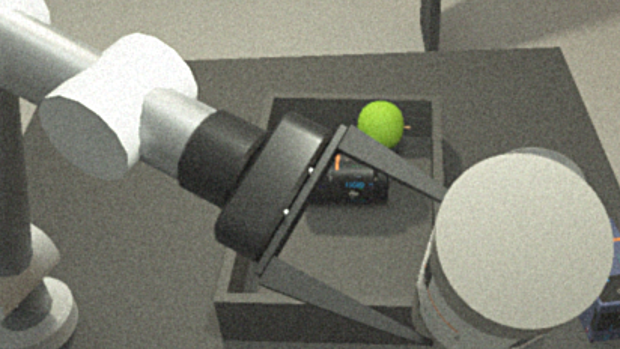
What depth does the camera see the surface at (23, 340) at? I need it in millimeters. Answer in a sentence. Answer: It's about 894 millimeters away.
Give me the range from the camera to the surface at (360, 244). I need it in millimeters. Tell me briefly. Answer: Roughly 996 millimeters.
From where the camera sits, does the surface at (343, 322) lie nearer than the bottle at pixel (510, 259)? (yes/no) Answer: No.
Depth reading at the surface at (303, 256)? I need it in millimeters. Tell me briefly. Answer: Looks like 990 millimeters.
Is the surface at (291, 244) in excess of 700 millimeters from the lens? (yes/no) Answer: Yes.
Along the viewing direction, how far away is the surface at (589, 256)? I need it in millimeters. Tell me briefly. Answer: Roughly 356 millimeters from the viewpoint.
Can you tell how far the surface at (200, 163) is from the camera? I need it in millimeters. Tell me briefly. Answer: 525 millimeters.
